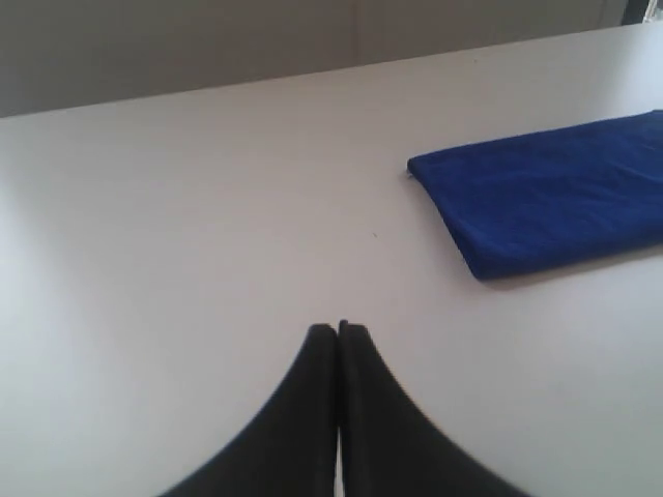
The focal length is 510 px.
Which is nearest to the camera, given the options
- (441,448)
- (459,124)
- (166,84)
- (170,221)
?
(441,448)

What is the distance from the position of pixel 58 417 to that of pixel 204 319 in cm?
12.1

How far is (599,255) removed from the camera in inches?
17.45

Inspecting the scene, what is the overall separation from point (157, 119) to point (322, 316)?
0.43 meters

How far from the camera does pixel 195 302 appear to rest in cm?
43.9

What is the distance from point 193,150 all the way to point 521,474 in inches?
19.51

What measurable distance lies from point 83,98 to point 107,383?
0.55 meters

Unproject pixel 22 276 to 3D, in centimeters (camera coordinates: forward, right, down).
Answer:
(47.8, -28.5, 4.8)

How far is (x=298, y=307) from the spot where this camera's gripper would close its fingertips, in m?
0.31

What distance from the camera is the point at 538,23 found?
36.80 inches

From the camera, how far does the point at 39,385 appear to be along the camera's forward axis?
1.266 feet

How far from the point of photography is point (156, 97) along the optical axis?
0.76m

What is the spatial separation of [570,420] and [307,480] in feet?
1.09

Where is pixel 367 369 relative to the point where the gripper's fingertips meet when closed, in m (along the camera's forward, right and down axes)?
(-0.026, 0.005, -0.006)

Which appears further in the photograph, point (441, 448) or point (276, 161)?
point (276, 161)

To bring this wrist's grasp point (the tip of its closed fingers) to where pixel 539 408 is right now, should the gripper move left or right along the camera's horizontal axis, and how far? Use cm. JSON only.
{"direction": "right", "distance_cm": 13.9}

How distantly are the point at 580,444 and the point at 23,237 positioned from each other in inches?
20.64

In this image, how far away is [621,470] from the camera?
1.018 ft

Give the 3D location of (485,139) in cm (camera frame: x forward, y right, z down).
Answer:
(60.4, 18.4, -10.2)

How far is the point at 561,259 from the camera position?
43.3cm

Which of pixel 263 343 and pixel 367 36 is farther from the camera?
pixel 367 36

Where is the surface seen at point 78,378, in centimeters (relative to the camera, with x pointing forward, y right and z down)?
(38.9, -18.9, 11.5)

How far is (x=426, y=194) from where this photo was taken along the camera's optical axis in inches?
21.07

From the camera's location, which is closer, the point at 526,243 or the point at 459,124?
the point at 526,243

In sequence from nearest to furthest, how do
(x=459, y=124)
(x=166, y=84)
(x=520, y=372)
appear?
(x=520, y=372), (x=459, y=124), (x=166, y=84)

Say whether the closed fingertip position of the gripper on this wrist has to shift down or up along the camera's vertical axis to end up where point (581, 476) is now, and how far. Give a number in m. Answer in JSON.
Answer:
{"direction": "down", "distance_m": 0.119}

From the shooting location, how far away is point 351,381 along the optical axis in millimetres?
90
